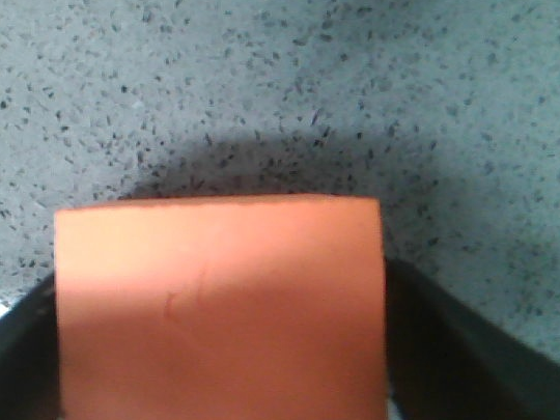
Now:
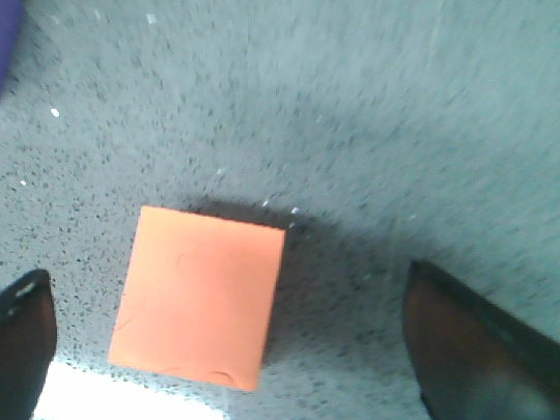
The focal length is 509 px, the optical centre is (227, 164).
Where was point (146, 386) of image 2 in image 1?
out of view
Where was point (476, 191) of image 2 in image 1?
out of view
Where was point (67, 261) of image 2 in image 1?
out of view
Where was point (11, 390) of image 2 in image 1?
on the gripper
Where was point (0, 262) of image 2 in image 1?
out of view
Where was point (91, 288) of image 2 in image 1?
out of view
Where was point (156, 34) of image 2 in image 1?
out of view
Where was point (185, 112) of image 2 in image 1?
out of view
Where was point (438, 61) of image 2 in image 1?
out of view
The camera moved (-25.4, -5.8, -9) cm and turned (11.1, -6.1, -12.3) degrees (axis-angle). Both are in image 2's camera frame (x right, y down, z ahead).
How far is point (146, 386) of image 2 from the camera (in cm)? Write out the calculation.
Match in image 1: out of view, so can't triangulate
Estimated depth ≈ 24.7 cm
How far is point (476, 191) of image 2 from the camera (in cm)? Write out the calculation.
Match in image 1: out of view, so can't triangulate
Estimated depth ≈ 26.4 cm
